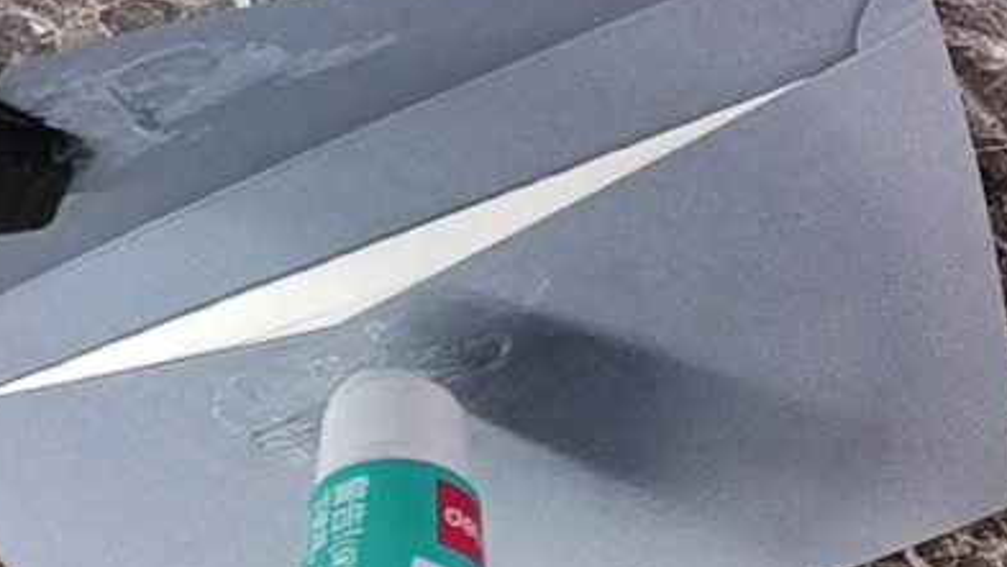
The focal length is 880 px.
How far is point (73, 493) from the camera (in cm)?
16.7
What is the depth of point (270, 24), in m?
0.101
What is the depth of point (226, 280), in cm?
14.2
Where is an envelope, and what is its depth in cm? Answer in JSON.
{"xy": [641, 188], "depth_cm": 12.3}
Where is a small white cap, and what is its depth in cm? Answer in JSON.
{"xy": [390, 414], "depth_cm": 11.5}
